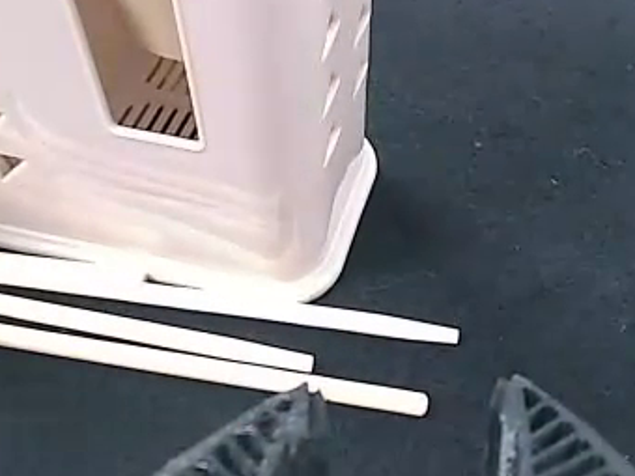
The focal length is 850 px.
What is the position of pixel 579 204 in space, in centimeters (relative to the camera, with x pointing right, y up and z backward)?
(7.4, 1.0, -23.5)

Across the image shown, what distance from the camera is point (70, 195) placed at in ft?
0.75

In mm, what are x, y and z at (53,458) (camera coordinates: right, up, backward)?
(-61, -51, -201)

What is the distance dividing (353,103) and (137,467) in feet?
0.34

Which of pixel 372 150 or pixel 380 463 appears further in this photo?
pixel 372 150

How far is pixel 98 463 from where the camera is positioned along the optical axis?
0.656ft

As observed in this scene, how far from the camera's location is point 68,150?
0.21 metres

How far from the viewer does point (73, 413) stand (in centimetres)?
20.8

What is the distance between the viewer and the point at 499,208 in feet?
0.78

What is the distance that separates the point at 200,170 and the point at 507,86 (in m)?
0.11

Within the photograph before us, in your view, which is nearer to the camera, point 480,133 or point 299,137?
point 299,137

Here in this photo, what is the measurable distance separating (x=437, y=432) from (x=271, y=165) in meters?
0.07

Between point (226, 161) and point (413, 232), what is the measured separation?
59 mm

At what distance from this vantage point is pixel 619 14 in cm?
28.2

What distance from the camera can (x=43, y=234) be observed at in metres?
0.24

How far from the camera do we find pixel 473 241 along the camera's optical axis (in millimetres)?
230

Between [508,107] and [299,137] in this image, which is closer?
[299,137]

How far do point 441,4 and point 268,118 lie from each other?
12.6 centimetres

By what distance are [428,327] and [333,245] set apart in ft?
0.12

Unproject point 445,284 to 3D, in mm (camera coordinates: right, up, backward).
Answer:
(34, -12, -222)

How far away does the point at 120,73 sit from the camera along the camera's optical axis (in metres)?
0.19
